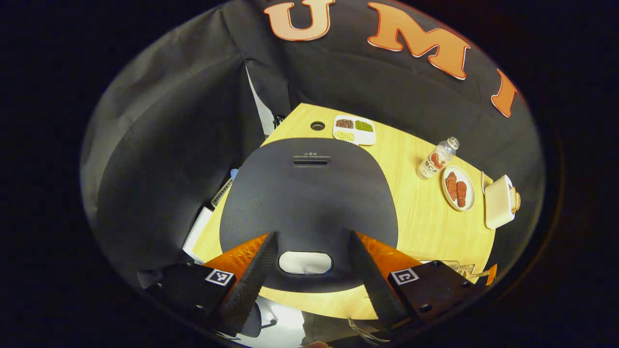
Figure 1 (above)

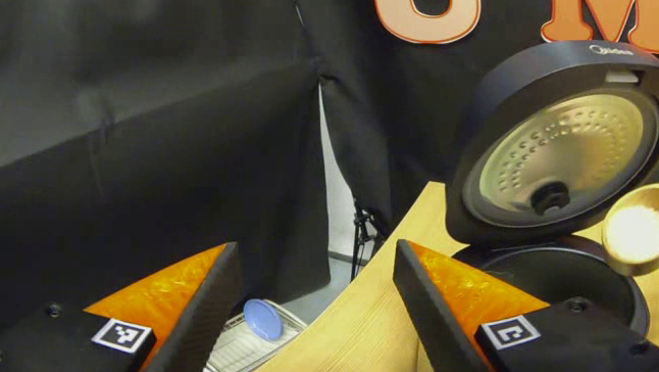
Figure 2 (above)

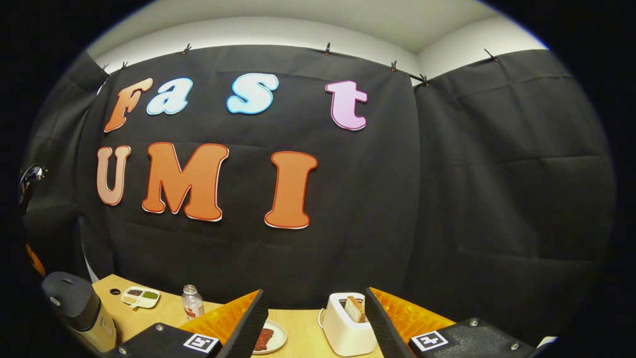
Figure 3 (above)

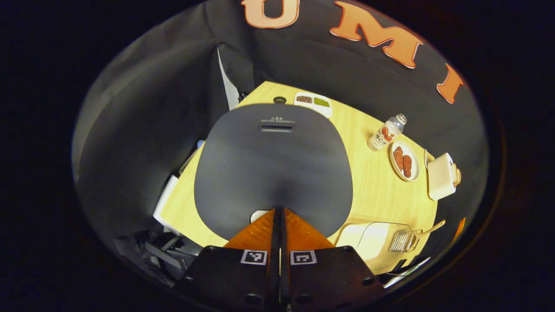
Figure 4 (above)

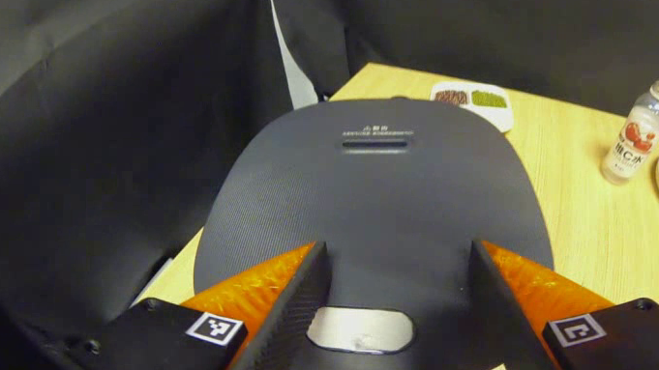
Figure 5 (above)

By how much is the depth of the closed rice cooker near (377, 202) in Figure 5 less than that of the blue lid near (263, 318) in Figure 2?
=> 106.8 cm.
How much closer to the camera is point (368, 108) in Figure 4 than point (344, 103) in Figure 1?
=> 10.3 cm.
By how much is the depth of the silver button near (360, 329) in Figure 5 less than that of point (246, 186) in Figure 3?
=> 55.1 cm.
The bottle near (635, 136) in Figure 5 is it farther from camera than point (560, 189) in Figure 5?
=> No.
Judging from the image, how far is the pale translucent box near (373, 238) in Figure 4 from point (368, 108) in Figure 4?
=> 64.7 cm.
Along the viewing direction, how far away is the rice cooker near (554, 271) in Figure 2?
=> 32.7 cm.
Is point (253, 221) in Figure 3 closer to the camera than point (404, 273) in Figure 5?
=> No.
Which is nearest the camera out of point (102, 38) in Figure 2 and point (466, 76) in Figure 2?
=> Point (102, 38) in Figure 2.
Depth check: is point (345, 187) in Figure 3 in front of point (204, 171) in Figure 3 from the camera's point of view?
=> No.
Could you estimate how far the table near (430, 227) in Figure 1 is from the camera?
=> 34.1 cm.
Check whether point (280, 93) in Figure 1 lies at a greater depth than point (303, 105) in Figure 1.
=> Yes.
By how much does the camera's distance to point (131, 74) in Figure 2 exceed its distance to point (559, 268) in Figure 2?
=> 16.0 cm.
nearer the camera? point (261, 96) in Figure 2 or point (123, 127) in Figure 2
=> Point (123, 127) in Figure 2.
